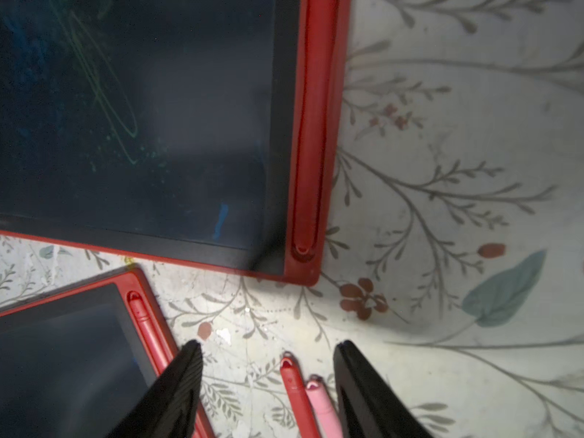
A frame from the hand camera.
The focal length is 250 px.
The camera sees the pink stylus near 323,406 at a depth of 0.12 m.
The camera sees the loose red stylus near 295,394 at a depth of 0.12 m.
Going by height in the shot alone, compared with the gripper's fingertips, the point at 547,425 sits lower.
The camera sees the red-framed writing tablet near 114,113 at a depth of 0.11 m.
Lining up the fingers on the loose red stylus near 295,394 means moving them 0.01 m right and 0.04 m down.
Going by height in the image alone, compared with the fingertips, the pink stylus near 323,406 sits lower.
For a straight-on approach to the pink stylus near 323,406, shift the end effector 0.02 m right and 0.04 m down.
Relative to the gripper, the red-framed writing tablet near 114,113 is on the left.
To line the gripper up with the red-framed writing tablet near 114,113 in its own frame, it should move 0.07 m left and 0.08 m up.
